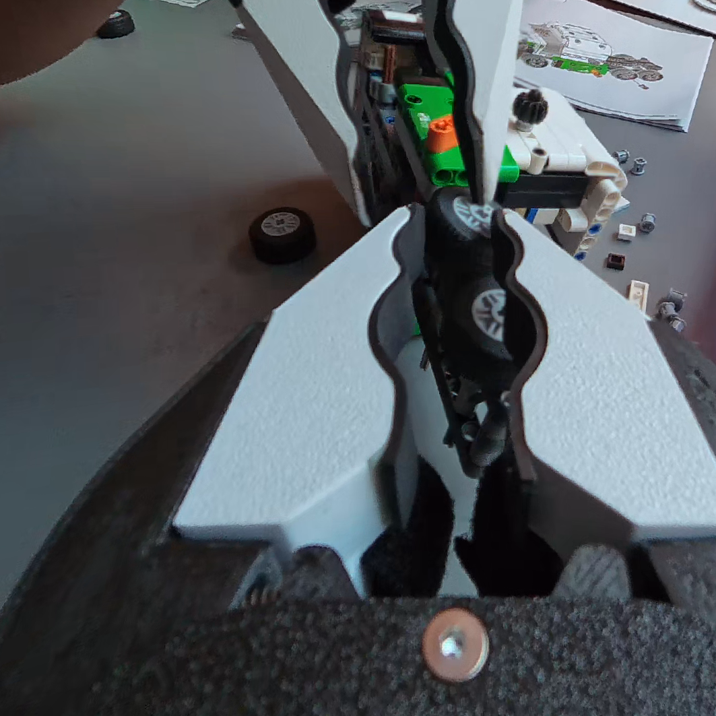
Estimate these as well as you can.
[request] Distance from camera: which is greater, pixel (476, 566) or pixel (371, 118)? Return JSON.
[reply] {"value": "pixel (371, 118)"}
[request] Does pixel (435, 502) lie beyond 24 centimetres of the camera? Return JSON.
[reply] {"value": false}
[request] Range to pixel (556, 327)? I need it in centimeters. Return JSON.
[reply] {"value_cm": 8.9}
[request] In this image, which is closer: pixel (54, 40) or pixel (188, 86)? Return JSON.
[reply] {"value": "pixel (54, 40)"}
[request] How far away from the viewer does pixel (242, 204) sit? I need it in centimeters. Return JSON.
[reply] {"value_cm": 30.5}
